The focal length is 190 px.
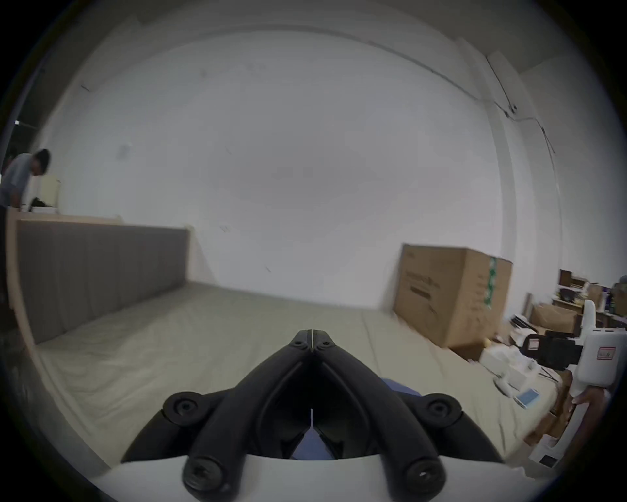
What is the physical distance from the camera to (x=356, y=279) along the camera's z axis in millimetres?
1266

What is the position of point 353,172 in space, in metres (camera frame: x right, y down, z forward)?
(0.280, -0.558, 1.215)

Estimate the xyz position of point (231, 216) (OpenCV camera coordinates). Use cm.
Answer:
(-55.8, -23.6, 115.9)

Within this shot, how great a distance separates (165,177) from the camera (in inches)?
42.07

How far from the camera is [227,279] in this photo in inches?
46.59

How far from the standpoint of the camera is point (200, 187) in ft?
3.665

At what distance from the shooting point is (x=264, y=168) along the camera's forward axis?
115.6 cm

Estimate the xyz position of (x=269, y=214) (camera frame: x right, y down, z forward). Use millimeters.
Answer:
(-293, -243, 1184)

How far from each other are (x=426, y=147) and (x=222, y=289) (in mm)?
1966

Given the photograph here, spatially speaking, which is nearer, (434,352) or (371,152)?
(434,352)

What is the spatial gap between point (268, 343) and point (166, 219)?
3.970 ft

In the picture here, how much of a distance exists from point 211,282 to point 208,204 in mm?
546

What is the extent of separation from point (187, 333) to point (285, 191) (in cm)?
99.4

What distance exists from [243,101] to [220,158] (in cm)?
52.9

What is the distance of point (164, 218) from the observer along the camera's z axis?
1.097m

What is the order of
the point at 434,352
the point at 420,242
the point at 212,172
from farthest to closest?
the point at 420,242
the point at 212,172
the point at 434,352

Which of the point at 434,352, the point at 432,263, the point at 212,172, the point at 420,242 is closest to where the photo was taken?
the point at 434,352

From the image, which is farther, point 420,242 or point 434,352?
point 420,242

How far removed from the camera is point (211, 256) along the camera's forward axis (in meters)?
1.162

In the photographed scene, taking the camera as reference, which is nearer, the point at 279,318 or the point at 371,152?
the point at 279,318

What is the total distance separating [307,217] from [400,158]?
87.9 centimetres

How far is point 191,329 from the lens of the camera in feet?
1.846

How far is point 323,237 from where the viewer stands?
1.228 metres
